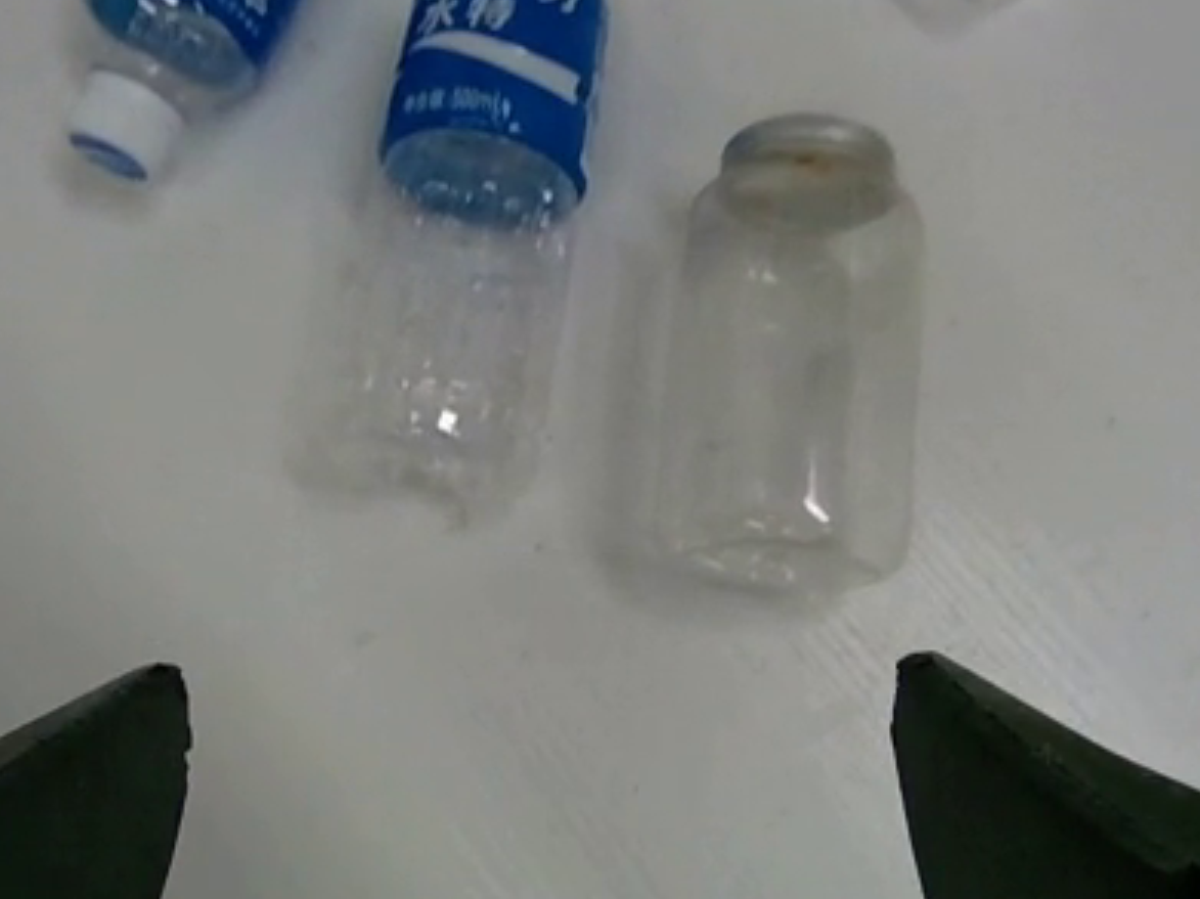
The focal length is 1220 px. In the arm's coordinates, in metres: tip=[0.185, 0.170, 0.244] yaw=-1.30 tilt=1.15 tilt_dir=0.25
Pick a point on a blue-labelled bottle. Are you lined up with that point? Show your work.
Blue-labelled bottle: at (449, 289)
Spot straight below the gripper: (545, 800)
Error right in the picture ≈ -0.030 m
Error up in the picture ≈ 0.163 m
Picture right, in the arm's axes = (cos(yaw), sin(yaw)) = (cos(-1.30), sin(-1.30)) = (0.267, -0.964)
Picture up, in the arm's axes = (-sin(yaw), cos(yaw)) = (0.964, 0.267)
Move = error right × picture right + error up × picture up = -0.030 × (0.267, -0.964) + 0.163 × (0.964, 0.267) = (0.149, 0.072) m
New position = tip + move = (0.185, 0.170) + (0.149, 0.072) = (0.334, 0.242) m
Distance to move = √(0.149² + 0.072²) = 0.165 m
Lined up (within 0.02 m)? 0.165 ≥ 0.02, so no
